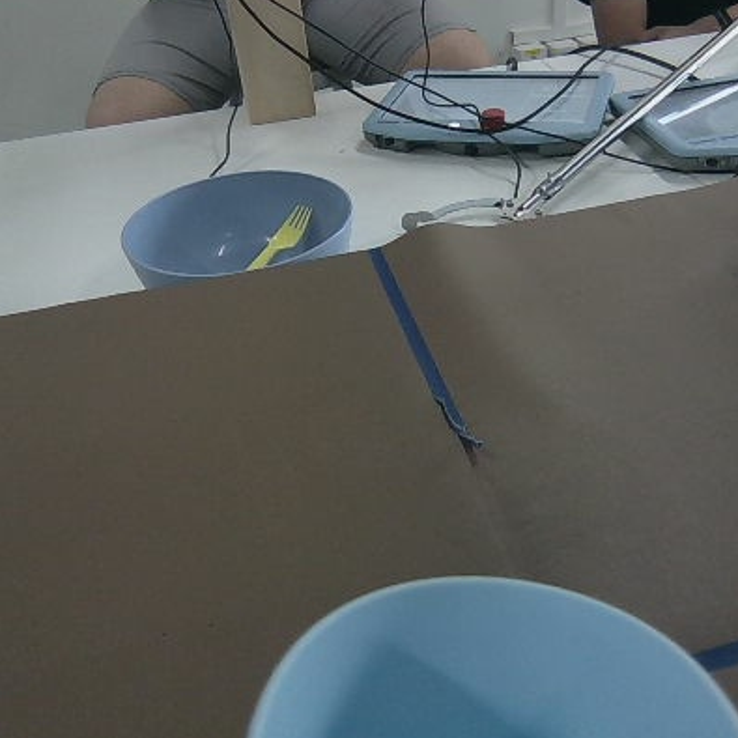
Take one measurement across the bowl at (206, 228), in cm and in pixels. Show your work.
Real size ≈ 19.6 cm
Edges: (121, 244), (349, 202)
Apparent size = √((349 − 121)² + (244 − 202)²) = 232 px
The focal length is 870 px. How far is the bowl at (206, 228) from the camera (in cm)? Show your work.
Distance from the camera = focal length × real size ÷ apparent size = 870 × 19.6 ÷ 232 = 73.5 cm
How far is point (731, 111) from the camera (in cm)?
104.9
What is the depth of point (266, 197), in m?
0.816
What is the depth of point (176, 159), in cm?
110.5
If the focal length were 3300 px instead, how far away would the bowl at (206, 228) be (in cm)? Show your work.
Distance from the camera = focal length × real size ÷ apparent size = 3300 × 19.6 ÷ 232 = 278.8 cm
